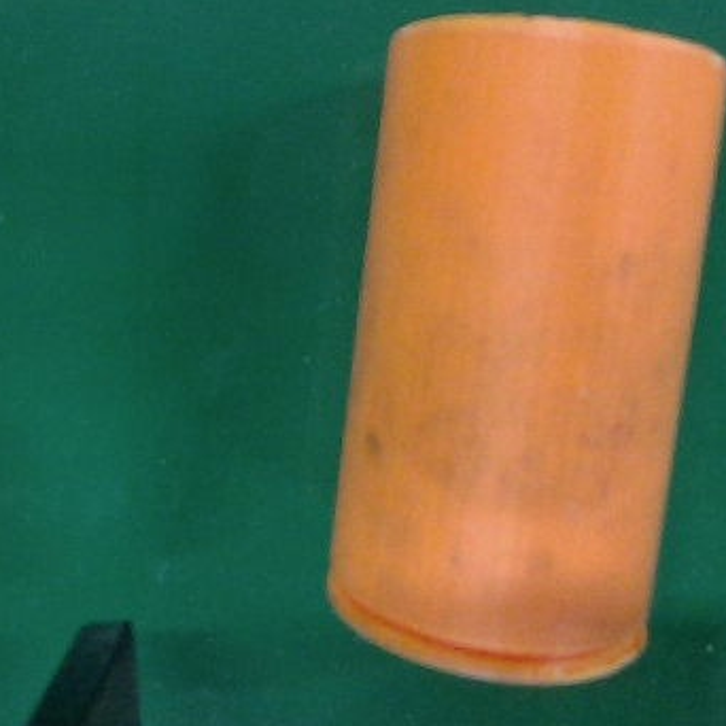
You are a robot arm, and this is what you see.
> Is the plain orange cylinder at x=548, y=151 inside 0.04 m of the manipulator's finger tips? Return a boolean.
false
